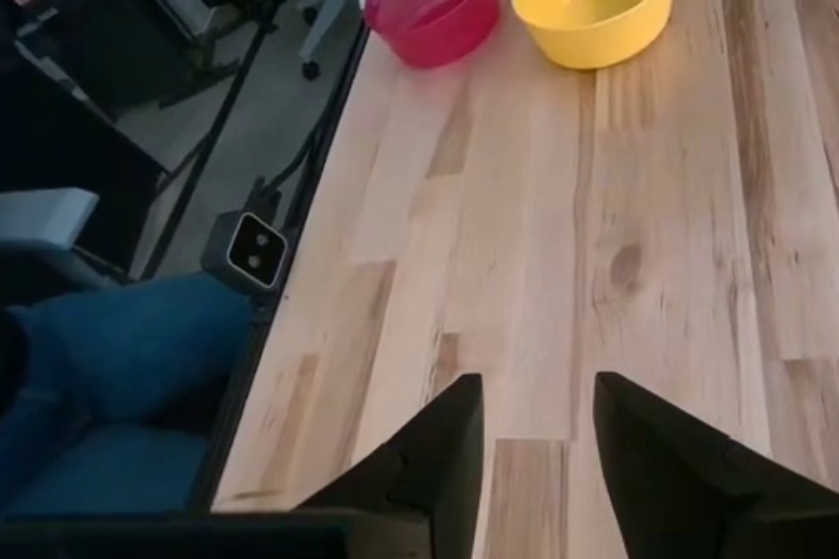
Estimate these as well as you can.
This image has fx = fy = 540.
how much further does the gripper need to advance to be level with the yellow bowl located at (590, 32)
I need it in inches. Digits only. 12.2
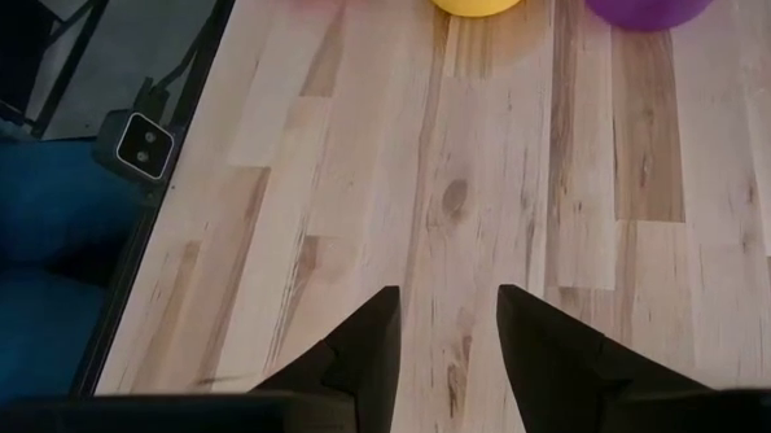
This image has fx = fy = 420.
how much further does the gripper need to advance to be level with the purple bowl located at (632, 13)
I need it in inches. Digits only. 10.2
